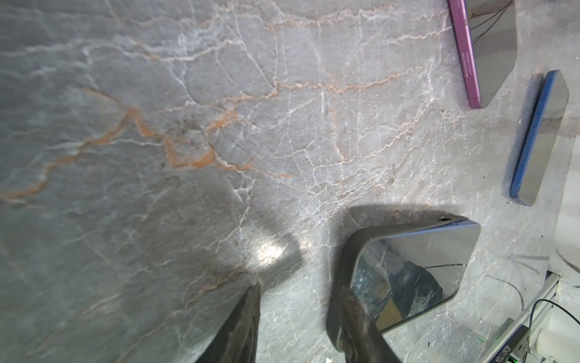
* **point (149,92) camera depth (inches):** 2.7
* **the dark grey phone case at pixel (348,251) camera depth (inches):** 4.5
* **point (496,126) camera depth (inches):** 7.9
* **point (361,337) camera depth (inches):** 2.5
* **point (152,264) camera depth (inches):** 3.0
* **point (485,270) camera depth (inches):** 9.6
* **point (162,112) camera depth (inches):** 2.8
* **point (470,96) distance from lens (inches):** 6.4
